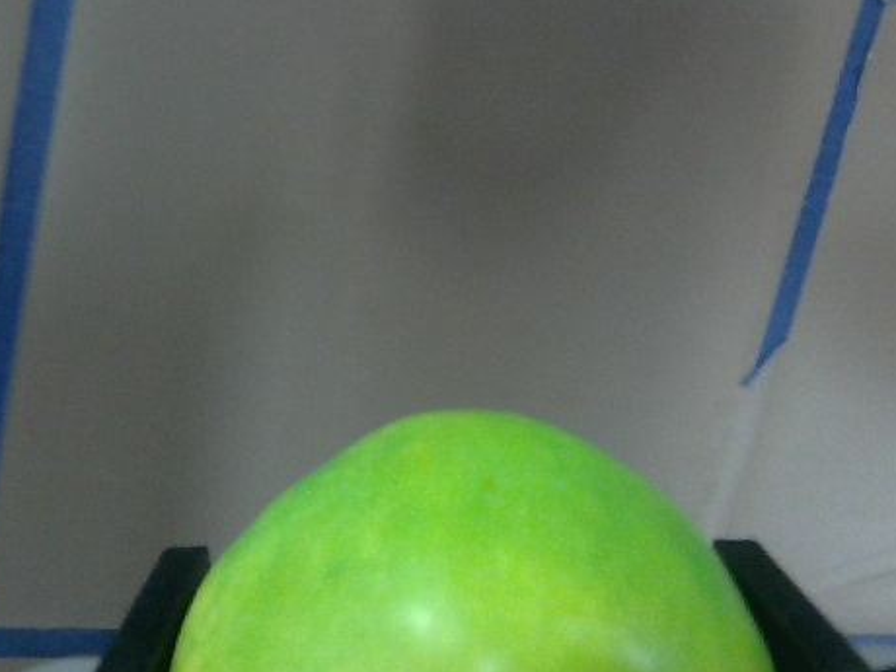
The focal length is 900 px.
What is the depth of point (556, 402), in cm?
29.4
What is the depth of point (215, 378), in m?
0.265
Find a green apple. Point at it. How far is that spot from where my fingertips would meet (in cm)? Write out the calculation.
Where the fingertips would meet: at (455, 569), depth: about 16.0 cm
Green apple: at (472, 561), depth: about 14.0 cm
Forward = object depth - fingertip depth = 14.0 - 16.0 = -2.0 cm
Right of the fingertips: about 0.1 cm
Down from the fingertips: about -0.8 cm
Total distance = sqrt(forward^2 + right^2 + down^2) = sqrt((-2.0)^2 + 0.1^2 + (-0.8)^2) = 2.2 cm
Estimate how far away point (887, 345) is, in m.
0.322
